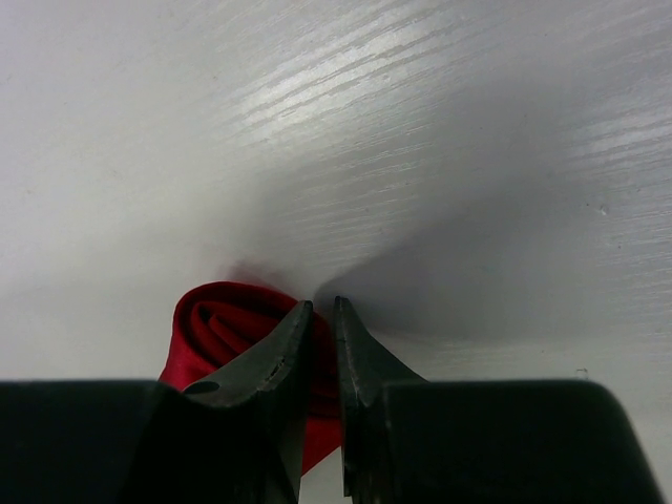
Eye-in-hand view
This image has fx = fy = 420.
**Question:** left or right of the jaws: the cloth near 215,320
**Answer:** left

